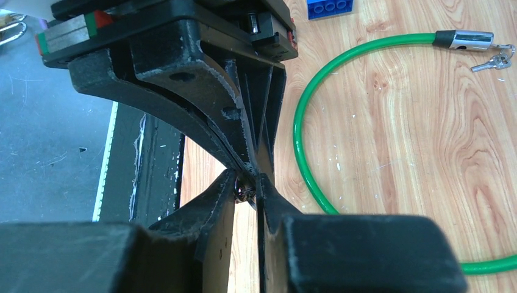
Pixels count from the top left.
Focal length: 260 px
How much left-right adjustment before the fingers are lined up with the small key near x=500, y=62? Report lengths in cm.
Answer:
30 cm right
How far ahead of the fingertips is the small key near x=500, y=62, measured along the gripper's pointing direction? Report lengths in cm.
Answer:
20 cm
